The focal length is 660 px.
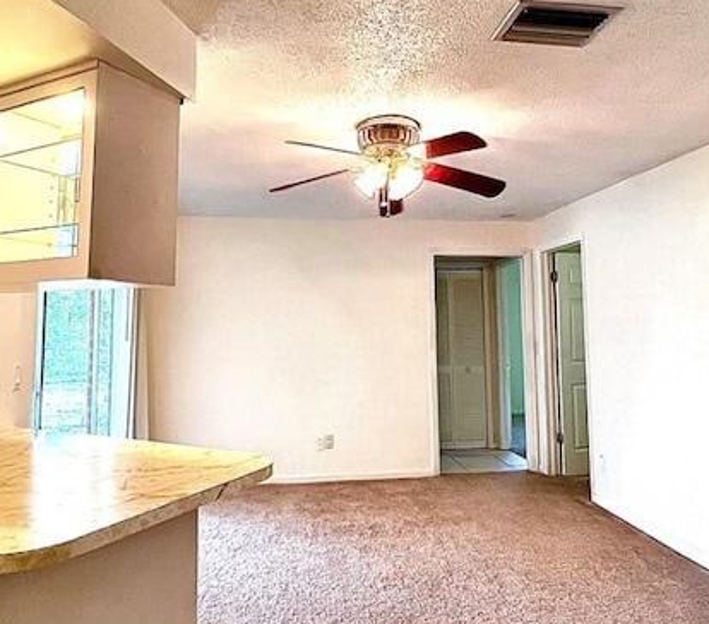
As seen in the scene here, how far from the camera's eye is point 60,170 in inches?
75.3

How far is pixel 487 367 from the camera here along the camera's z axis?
7.45 metres

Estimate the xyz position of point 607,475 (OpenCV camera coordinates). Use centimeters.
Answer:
(177, 114, 455)

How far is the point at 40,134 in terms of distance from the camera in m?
1.99

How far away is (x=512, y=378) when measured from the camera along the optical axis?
7524 millimetres

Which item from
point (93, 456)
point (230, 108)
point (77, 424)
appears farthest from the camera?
point (77, 424)

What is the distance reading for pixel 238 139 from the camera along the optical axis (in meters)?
3.36

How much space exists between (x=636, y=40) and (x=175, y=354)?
14.4ft

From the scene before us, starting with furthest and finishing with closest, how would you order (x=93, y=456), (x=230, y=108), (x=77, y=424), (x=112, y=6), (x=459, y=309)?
(x=459, y=309)
(x=77, y=424)
(x=230, y=108)
(x=93, y=456)
(x=112, y=6)

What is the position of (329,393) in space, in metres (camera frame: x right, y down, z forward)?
(-0.19, 0.67, 5.67)

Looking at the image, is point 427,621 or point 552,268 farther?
point 552,268

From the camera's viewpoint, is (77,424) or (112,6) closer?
(112,6)

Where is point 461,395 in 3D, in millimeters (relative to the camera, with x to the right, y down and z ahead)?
(1214, 925, 7416)

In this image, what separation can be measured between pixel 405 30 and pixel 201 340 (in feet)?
13.0

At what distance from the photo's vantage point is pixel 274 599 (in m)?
3.24

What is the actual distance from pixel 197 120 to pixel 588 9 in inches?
72.3

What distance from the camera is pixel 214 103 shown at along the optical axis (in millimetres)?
2824

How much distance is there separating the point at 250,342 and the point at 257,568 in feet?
7.50

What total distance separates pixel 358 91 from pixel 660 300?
2277 millimetres

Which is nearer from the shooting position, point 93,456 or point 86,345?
point 93,456

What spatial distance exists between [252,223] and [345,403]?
170 cm

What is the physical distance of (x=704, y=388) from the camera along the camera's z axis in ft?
11.0

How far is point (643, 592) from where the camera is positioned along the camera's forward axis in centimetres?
310
